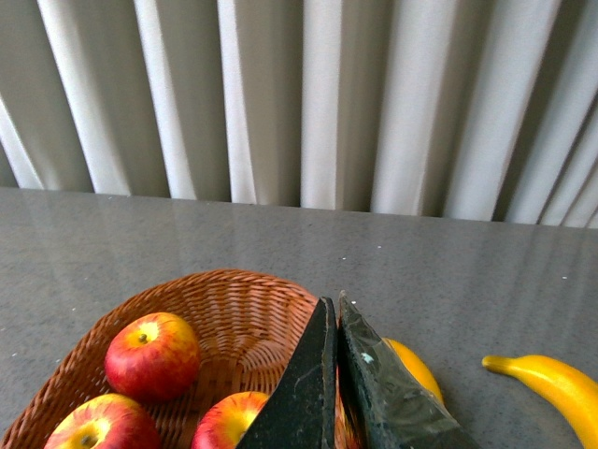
distance gripper fingertips→the apple at (152, 357), in mm? Just the number. 238
Where's the banana at (562, 383) relative to you, gripper frame, all three ways, in mm? Just the number. Use signs: + is right and up and forward. (230, -219, 143)
Do you know how far the fingertips are from the brown wicker basket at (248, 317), in mm? Just the number. 316
